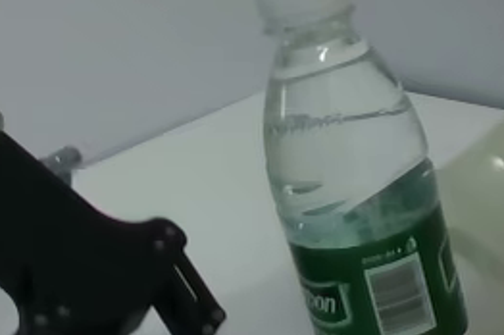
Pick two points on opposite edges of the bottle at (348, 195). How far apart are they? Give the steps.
Real span ~ 5.8 cm
Edges: (277, 213), (434, 174)
Span in pixels = sqrt((434 - 277)**2 + (213 - 174)**2) = 162 px
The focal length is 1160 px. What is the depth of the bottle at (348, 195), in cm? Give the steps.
Distance from the camera = focal length * real span / span in pixels = 1160 * 5.8 / 162 = 41.5 cm
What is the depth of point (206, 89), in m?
0.929
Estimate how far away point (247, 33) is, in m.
0.932
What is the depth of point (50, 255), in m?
0.410
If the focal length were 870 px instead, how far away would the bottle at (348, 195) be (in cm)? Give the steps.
Distance from the camera = focal length * real span / span in pixels = 870 * 5.8 / 162 = 31.1 cm
